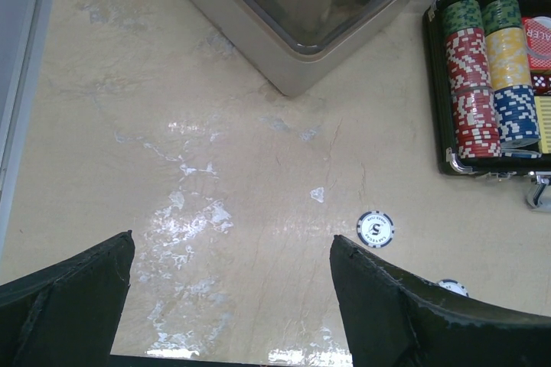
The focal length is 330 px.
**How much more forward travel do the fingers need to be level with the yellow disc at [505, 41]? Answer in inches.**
10.6

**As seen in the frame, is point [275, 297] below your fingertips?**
yes

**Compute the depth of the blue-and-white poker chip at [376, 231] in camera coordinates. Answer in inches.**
14.0

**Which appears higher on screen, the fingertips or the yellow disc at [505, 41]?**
the yellow disc at [505, 41]

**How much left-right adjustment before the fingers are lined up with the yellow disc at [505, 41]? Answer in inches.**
11.2 to the right

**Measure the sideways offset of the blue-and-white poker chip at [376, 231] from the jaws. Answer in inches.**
5.7 to the right

